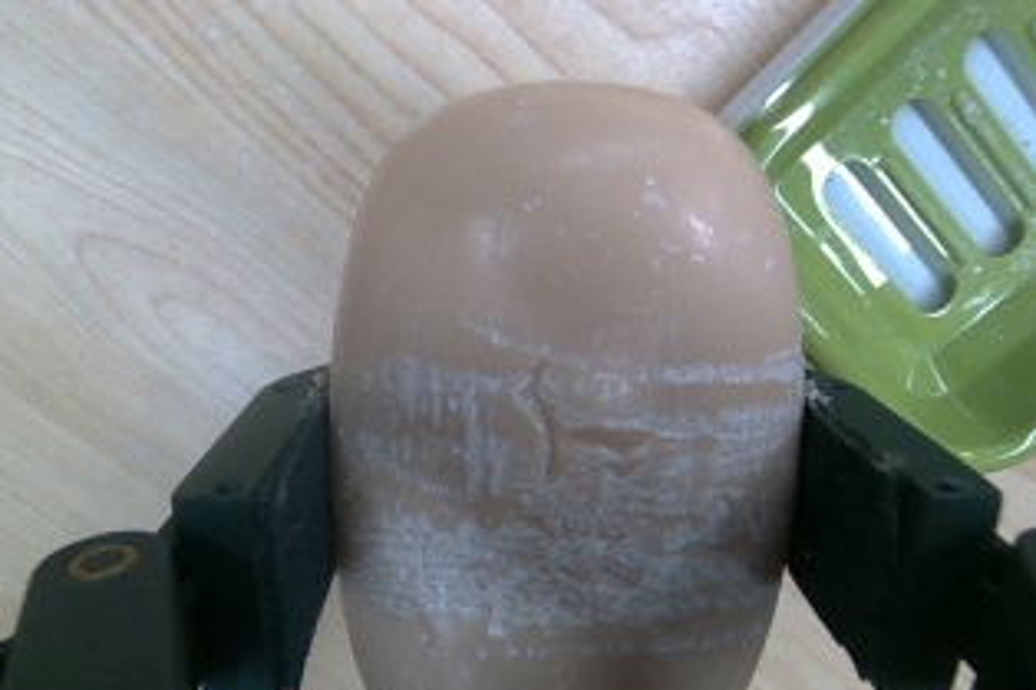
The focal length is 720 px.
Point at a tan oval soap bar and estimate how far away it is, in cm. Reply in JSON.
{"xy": [565, 368], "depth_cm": 7.2}
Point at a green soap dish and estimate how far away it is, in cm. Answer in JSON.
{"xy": [978, 137], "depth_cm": 15.2}
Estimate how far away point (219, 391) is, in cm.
18.2
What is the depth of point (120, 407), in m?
0.18
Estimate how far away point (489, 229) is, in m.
0.07
